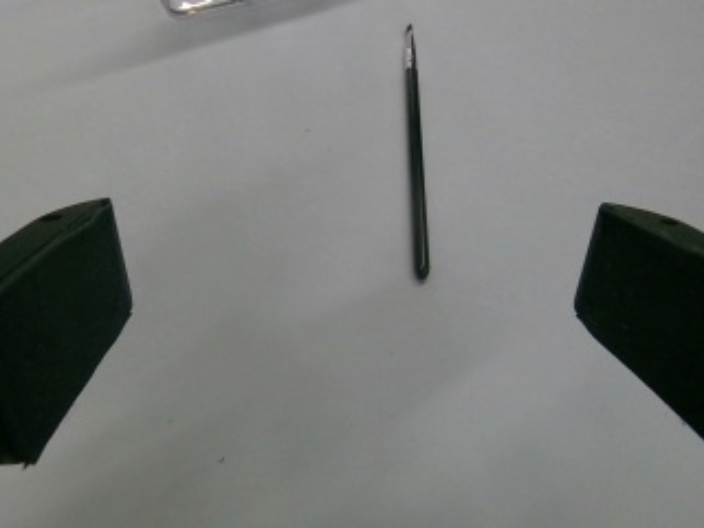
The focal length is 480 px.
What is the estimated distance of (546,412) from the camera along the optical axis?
0.535ft

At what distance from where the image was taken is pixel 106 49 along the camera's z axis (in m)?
0.219

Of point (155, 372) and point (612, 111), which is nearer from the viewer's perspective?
point (155, 372)

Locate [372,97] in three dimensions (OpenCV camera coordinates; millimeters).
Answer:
(10, -79, 227)

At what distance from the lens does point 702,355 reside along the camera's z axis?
0.073m

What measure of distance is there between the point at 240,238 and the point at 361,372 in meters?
0.067

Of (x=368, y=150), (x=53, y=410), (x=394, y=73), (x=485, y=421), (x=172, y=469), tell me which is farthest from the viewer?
(x=394, y=73)

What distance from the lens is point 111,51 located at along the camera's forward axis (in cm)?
21.9

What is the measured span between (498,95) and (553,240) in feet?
0.280

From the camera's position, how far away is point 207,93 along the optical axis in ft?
0.703

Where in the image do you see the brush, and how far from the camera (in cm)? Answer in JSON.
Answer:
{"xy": [416, 155], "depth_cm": 21.2}

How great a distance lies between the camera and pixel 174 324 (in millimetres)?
159

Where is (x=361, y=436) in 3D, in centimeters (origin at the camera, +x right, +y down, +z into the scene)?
(0.3, 5.4, 15.0)

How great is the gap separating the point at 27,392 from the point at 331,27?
0.782 ft

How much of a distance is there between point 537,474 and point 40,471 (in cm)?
15.0

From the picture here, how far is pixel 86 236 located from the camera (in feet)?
0.248

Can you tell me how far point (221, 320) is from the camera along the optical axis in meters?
0.162

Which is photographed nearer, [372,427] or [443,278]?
[372,427]
